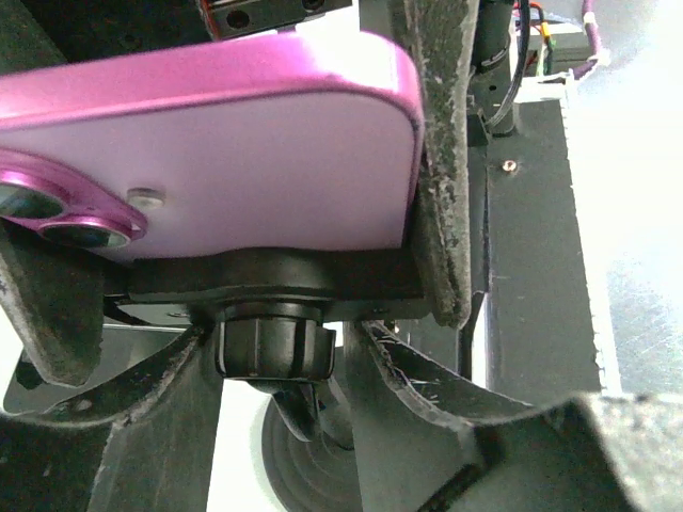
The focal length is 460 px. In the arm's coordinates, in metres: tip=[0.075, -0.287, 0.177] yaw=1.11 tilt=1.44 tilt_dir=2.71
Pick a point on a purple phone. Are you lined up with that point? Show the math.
Purple phone: pixel (209, 148)
Going straight down, the gripper lands at: (339, 417)
Gap right in the image ~ 0.012 m (measured in the arm's xy plane; from this camera angle, the point appears left of the landing spot)
Gap up in the image ~ -0.018 m (measured in the arm's xy plane; from this camera angle, the point appears above the landing spot)
Image right, in the arm's axes = (cos(yaw), sin(yaw)) = (cos(1.11), sin(1.11)) = (0.445, 0.896)
Image up, in the arm's axes = (-sin(yaw), cos(yaw)) = (-0.896, 0.445)
Move = gap right * image right + gap up * image up = 0.012 * (0.445, 0.896) + (-0.018) * (-0.896, 0.445) = (0.021, 0.003) m
New position = tip + move = (0.075, -0.287) + (0.021, 0.003) = (0.096, -0.284) m
Length of the move = sqrt(0.021**2 + 0.003**2) = 0.021 m
Lined up (within 0.02 m)? 0.021 >= 0.02, so no
